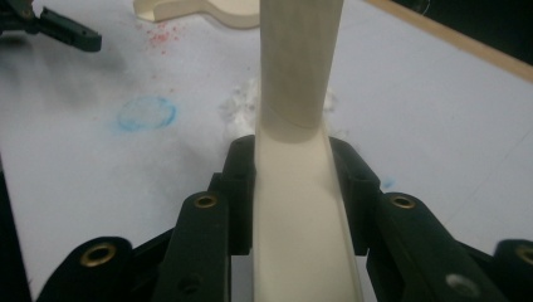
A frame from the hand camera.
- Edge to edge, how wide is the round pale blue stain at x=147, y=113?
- 48 mm.
